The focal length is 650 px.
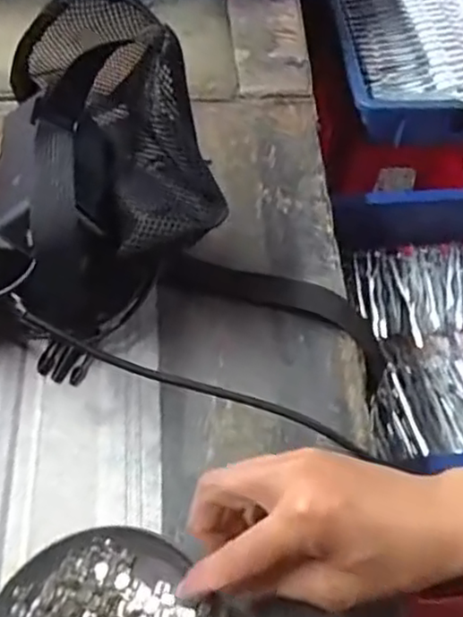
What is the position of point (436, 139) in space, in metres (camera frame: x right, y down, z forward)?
(0.257, -0.213, 0.786)

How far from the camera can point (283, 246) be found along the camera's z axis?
49.1 cm

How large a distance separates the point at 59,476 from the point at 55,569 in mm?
56

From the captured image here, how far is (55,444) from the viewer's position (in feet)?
1.314

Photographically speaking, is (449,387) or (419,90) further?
(419,90)

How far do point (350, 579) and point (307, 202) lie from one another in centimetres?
29.9

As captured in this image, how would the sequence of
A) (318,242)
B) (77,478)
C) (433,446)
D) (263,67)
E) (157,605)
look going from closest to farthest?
(157,605) → (77,478) → (318,242) → (433,446) → (263,67)

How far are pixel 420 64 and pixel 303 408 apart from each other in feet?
1.770

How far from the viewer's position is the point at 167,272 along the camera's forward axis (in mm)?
464

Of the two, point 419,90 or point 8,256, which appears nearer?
point 8,256

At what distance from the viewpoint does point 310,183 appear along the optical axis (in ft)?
1.738

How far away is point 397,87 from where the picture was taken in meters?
0.764

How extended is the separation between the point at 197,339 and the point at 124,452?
3.49 inches

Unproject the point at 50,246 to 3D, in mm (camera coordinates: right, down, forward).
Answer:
(-106, -37, 381)

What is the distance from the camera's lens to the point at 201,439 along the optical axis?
0.407 m

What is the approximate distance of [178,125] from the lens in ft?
1.265

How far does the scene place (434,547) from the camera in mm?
307

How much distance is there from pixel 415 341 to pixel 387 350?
0.120ft

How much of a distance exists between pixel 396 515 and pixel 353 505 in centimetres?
2.3

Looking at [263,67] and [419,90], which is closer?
[263,67]

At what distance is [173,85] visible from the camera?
0.386 m

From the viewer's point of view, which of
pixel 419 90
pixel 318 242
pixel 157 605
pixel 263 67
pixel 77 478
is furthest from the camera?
pixel 419 90

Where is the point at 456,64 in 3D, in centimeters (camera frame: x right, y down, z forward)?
(27.0, -29.3, 74.4)
